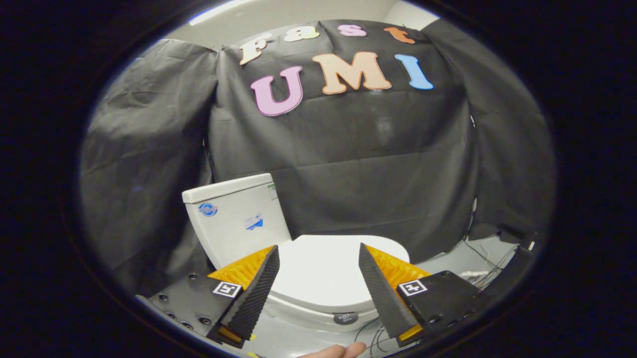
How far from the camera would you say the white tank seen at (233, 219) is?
435 millimeters
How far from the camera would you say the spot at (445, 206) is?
712 millimeters
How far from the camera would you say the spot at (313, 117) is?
715 millimeters
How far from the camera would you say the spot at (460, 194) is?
696 millimeters
